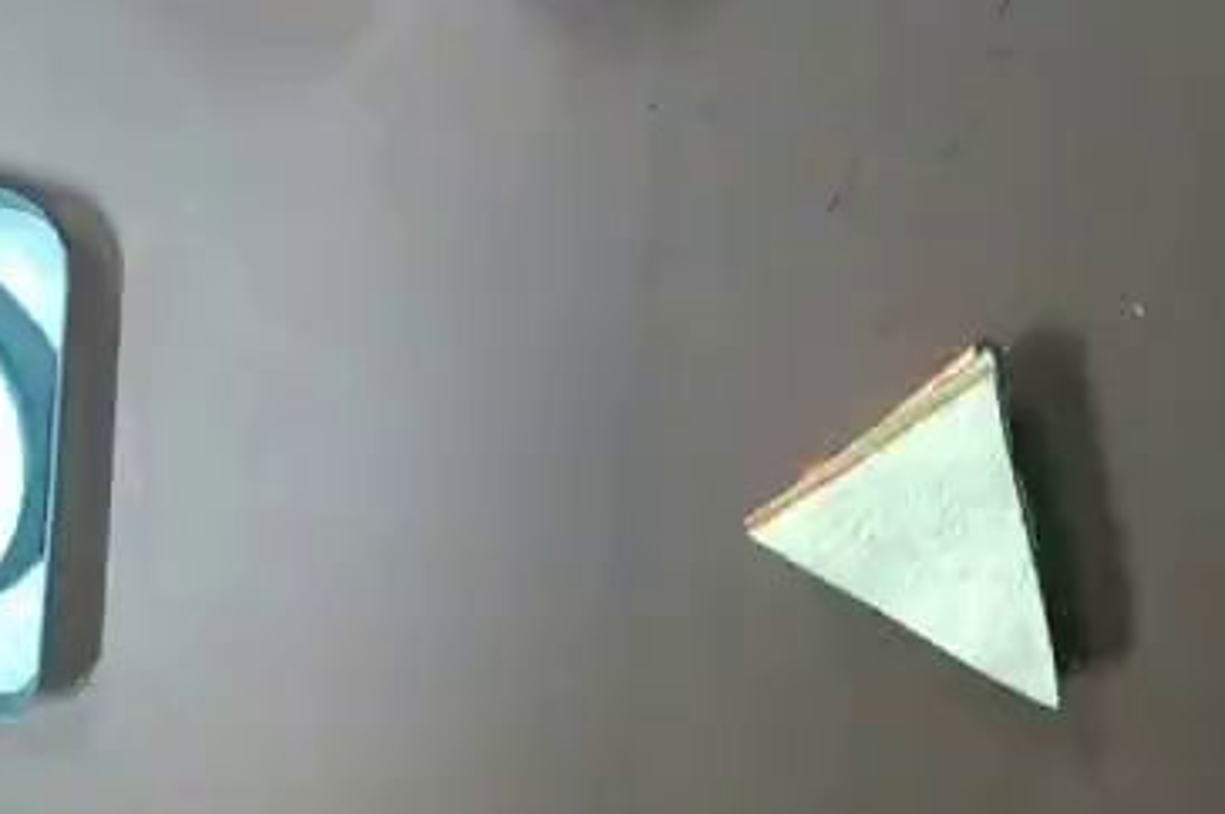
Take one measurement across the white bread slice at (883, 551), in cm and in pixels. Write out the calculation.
Physical size ≈ 9.1 cm
Edge pixels: (804, 567), (1028, 523)
Apparent size = √((1028 - 804)² + (567 - 523)²) = 228 px
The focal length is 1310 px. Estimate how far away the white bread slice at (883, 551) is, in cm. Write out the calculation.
Distance = focal length · physical size / apparent size = 1310 · 9.1 / 228 = 52.3 cm
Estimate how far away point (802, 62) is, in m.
0.531
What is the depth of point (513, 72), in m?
0.542
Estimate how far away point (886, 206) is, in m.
0.541
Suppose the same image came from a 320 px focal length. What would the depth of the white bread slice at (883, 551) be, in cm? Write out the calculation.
Distance = focal length · physical size / apparent size = 320 · 9.1 / 228 = 12.8 cm
